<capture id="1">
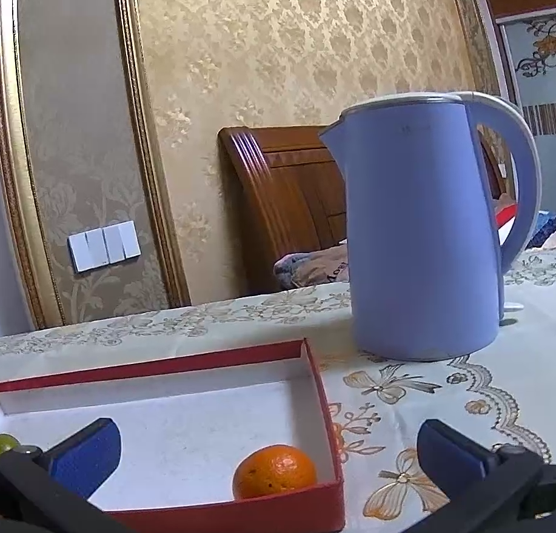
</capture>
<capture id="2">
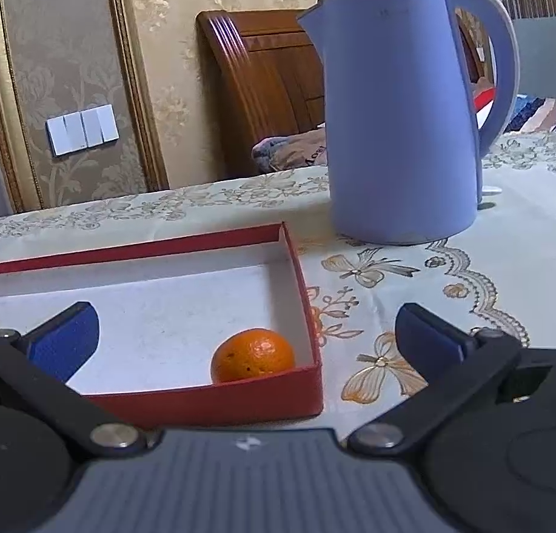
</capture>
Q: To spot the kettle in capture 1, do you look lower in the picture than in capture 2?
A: Yes.
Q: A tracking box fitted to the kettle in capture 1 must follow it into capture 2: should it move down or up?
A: Up.
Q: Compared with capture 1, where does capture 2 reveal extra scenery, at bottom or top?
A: Bottom.
